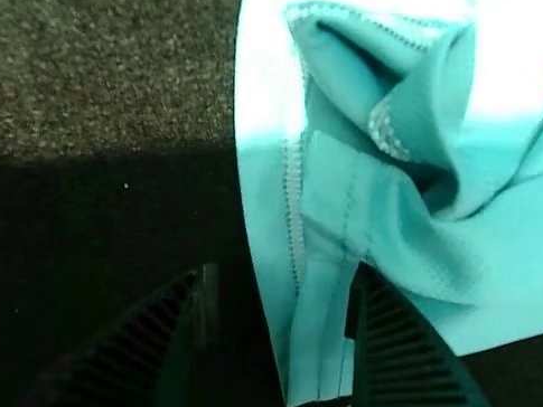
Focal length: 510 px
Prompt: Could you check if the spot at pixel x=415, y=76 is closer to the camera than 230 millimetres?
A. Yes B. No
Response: A. Yes

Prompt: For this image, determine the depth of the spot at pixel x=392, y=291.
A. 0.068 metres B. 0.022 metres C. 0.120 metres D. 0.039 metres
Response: C. 0.120 metres

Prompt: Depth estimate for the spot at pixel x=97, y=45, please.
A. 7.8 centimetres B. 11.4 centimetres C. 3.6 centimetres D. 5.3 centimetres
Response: B. 11.4 centimetres

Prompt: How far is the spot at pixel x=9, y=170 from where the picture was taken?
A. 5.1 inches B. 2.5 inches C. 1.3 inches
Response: A. 5.1 inches

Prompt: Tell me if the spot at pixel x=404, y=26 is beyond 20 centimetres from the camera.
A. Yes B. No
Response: B. No

